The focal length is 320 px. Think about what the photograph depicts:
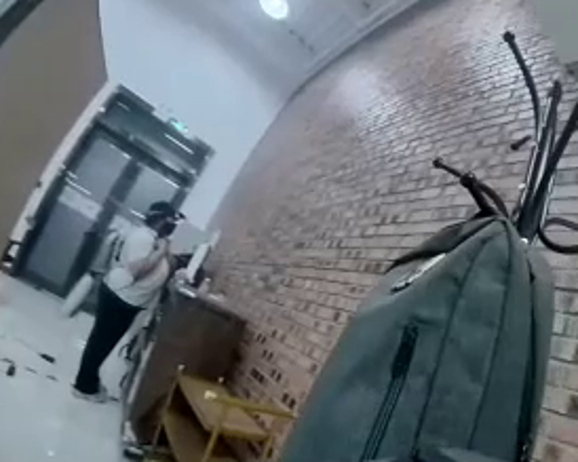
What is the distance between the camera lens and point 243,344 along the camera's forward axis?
6.024ft

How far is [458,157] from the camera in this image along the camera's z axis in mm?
1144

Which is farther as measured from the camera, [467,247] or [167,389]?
[167,389]

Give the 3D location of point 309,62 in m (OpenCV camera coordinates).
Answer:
(0.187, -2.649, 5.012)

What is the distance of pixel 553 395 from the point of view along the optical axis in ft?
1.46

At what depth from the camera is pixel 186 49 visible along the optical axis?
4.41 meters

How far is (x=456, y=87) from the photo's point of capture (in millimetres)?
1450

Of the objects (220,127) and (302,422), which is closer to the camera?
(302,422)

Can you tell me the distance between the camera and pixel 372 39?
11.191ft

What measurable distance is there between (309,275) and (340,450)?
1397 millimetres

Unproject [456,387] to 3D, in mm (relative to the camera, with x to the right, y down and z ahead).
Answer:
(105, 102, 171)

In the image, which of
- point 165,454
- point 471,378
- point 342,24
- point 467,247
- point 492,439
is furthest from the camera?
point 342,24

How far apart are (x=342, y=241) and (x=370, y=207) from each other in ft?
0.67

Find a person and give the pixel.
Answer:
(123,292)

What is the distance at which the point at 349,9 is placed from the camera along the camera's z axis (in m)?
3.96

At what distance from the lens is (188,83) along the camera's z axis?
446.0cm

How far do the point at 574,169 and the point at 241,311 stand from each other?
6.372 ft

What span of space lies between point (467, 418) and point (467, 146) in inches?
48.57
